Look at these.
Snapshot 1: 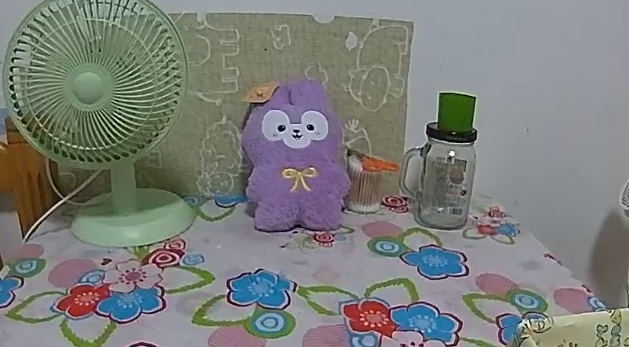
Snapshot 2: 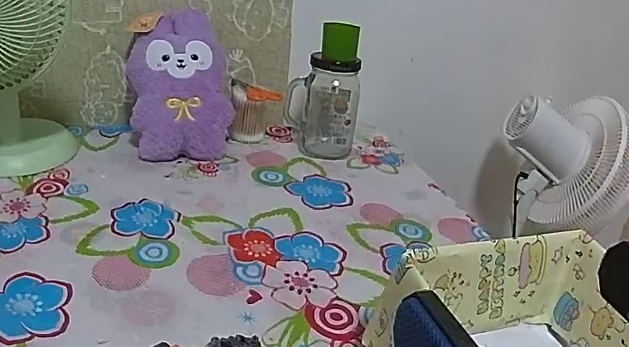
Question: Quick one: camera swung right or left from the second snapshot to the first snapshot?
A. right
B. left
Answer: B. left

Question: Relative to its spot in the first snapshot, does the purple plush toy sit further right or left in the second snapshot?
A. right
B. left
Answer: B. left

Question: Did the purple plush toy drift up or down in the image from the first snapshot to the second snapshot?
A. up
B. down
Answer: A. up

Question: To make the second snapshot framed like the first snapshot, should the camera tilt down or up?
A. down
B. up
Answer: B. up

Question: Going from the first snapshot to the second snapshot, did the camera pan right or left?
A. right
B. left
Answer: A. right

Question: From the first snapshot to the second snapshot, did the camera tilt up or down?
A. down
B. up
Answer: A. down

